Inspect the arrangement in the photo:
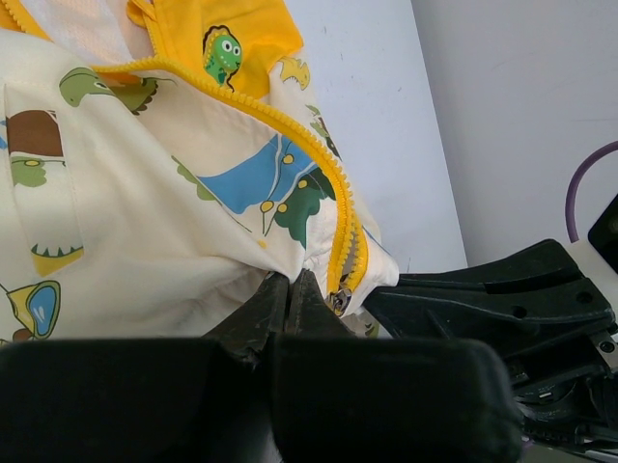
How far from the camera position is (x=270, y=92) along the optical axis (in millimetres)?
322

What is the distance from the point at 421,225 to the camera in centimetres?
59.2

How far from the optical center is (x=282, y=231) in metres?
0.143

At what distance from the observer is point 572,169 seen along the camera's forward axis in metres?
0.610

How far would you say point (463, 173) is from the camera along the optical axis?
727mm

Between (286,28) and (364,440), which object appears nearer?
(364,440)

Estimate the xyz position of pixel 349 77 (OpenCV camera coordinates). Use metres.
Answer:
(0.052, -0.203, 0.487)

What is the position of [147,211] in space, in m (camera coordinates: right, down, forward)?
(-0.068, -0.010, 0.159)

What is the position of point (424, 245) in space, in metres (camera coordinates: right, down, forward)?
(0.180, 0.016, 0.593)

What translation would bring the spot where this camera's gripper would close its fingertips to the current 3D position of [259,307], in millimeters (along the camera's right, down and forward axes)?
(-7, 3, -48)

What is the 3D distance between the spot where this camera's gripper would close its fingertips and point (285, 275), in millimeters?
17

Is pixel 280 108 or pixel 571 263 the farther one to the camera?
pixel 280 108

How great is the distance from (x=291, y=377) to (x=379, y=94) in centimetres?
56.1

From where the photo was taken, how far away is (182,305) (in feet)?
0.538

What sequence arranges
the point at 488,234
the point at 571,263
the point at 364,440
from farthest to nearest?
1. the point at 488,234
2. the point at 571,263
3. the point at 364,440

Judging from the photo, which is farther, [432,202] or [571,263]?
[432,202]

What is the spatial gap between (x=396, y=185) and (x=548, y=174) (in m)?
0.292

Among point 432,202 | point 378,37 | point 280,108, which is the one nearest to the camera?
point 280,108

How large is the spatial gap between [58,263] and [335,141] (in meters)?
0.343

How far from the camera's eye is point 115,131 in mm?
160

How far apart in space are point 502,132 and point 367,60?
0.987 ft

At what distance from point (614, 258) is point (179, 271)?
226mm

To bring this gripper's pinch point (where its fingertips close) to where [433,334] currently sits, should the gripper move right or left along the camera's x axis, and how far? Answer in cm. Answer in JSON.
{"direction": "right", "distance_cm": 7.2}

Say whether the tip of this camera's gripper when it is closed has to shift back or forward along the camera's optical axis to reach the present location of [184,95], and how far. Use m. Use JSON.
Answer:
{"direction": "forward", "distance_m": 0.042}

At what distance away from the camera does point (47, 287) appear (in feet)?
0.520

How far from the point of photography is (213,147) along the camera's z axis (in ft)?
0.605

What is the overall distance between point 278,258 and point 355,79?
0.425 meters
